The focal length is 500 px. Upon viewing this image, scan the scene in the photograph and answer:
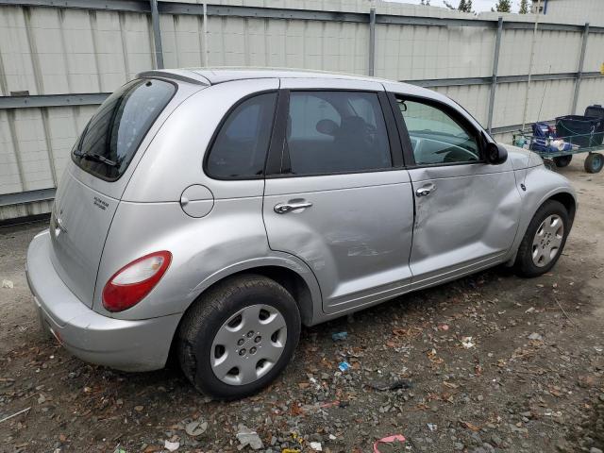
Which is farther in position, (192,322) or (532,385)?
(532,385)

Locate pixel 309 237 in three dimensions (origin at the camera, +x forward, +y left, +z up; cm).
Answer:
(288, -4, -6)

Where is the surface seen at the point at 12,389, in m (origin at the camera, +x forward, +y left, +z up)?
(3.01, 1.73, -0.97)

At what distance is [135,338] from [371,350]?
1647 mm

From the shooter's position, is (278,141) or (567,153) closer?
(278,141)

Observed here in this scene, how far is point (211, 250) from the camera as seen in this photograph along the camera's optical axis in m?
2.51

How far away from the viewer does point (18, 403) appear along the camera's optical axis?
2.89 metres

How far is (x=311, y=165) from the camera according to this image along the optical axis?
9.69 feet

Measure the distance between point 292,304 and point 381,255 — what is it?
0.75 m

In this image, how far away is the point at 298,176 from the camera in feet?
9.41

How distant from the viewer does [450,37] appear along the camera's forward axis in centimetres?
909

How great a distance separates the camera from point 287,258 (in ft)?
9.19

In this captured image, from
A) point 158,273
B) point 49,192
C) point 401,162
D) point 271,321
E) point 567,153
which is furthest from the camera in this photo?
point 567,153

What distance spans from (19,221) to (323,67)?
4.62 metres

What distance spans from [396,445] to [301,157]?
1644 mm

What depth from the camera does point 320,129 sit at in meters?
3.07

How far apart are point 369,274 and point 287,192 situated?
2.87 ft

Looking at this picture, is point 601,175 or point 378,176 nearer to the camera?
point 378,176

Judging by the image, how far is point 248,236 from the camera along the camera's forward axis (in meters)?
2.63

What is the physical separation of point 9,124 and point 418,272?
464 centimetres

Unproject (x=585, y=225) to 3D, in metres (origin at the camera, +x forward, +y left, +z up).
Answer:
(6.19, -3.49, 0.02)

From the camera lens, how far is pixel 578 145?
8.52 m

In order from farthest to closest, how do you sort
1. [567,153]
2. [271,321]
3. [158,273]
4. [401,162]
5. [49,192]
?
1. [567,153]
2. [49,192]
3. [401,162]
4. [271,321]
5. [158,273]
